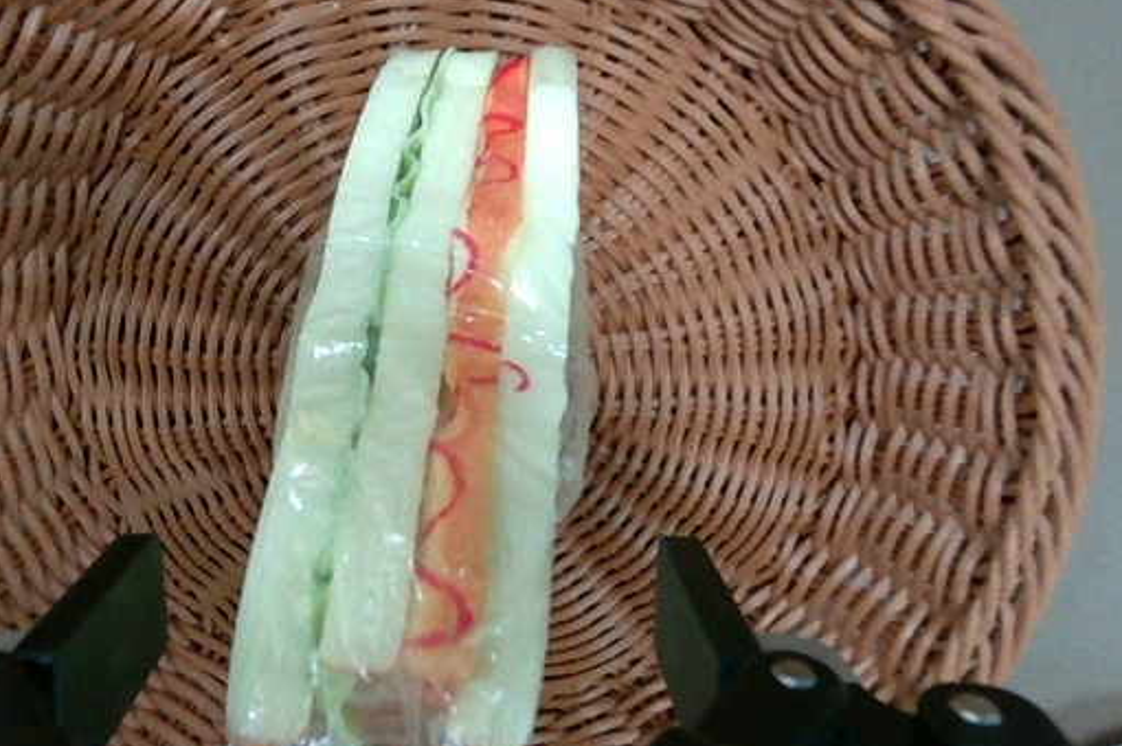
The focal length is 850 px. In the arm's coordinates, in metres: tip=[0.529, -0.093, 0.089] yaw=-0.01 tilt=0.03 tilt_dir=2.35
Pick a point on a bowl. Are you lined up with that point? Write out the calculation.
Bowl: pixel (826, 183)
Going straight down, the gripper lands at: (417, 553)
Error right in the image ≈ 0.103 m
Error up in the image ≈ 0.067 m
Image right, in the arm's axes = (cos(yaw), sin(yaw)) = (cos(-0.01), sin(-0.01)) = (1.000, -0.010)
Image up, in the arm's axes = (-sin(yaw), cos(yaw)) = (0.010, 1.000)
Move = error right × image right + error up × image up = 0.103 × (1.000, -0.010) + 0.067 × (0.010, 1.000) = (0.104, 0.066) m
Goal = tip + move = (0.529, -0.093) + (0.104, 0.066) = (0.633, -0.027) m
Distance to move = √(0.104² + 0.066²) = 0.123 m
Lined up (within 0.02 m)? 0.123 ≥ 0.02, so no
